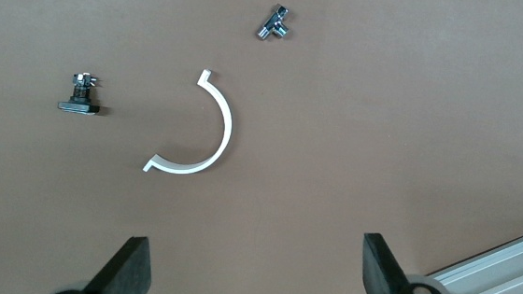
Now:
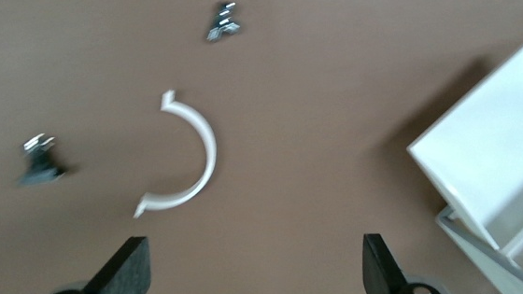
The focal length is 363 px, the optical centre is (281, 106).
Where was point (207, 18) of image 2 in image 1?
[263, 16]
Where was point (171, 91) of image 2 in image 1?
[208, 71]
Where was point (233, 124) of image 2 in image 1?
[253, 119]
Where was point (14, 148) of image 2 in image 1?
[66, 77]
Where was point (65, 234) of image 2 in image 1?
[80, 165]
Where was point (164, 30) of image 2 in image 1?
[221, 15]
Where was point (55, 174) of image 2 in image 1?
[89, 110]
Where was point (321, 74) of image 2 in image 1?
[351, 100]
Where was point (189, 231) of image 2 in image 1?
[183, 202]
